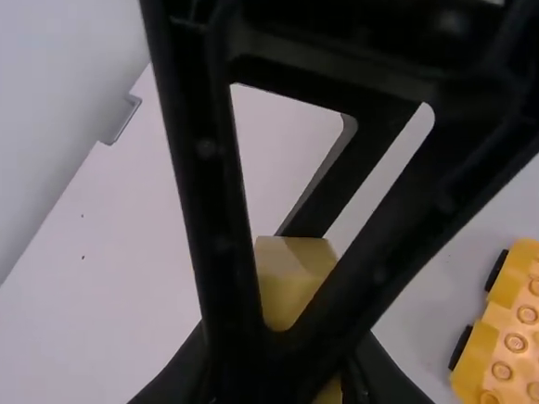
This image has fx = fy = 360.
Straight-line range from the fingertips to the yellow block at (289, 279): 1.3 inches.
